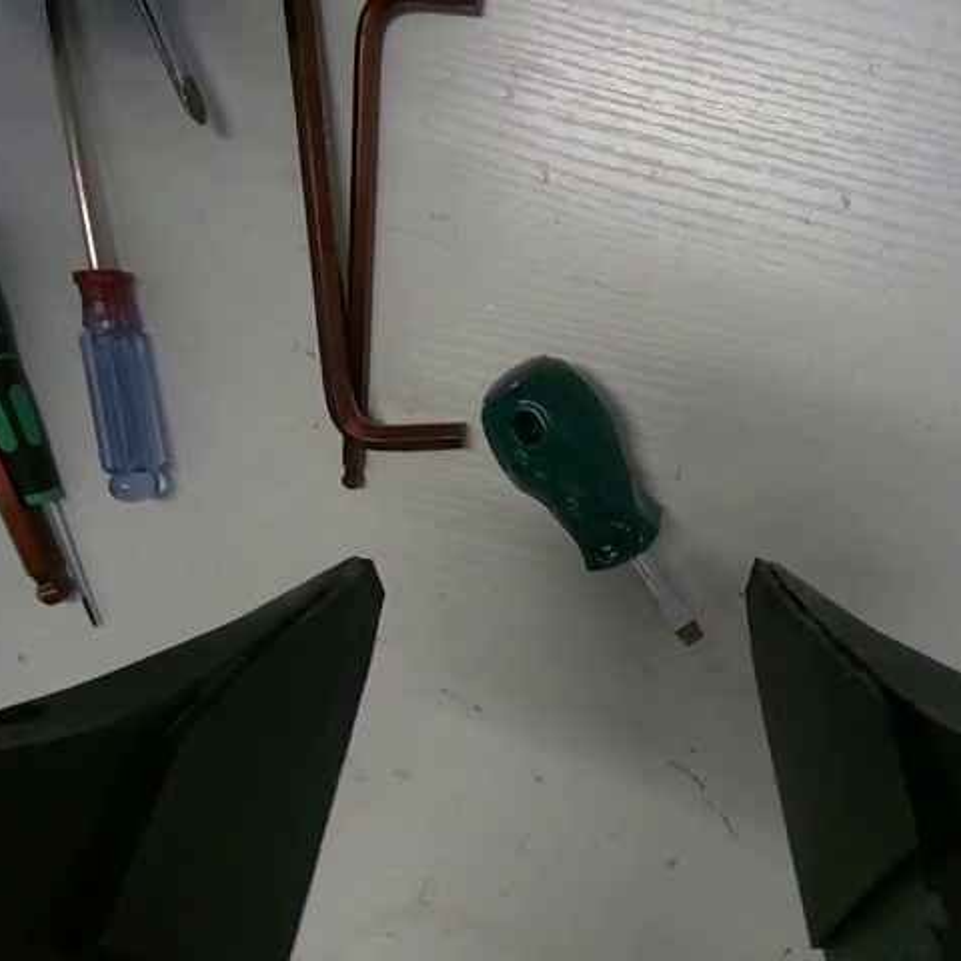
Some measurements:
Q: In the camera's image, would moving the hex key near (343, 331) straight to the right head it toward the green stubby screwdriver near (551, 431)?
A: yes
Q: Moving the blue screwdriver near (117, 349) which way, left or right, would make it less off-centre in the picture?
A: right
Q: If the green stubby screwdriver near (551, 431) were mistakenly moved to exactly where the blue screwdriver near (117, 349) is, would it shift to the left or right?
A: left
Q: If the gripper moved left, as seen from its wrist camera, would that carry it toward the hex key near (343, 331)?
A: yes
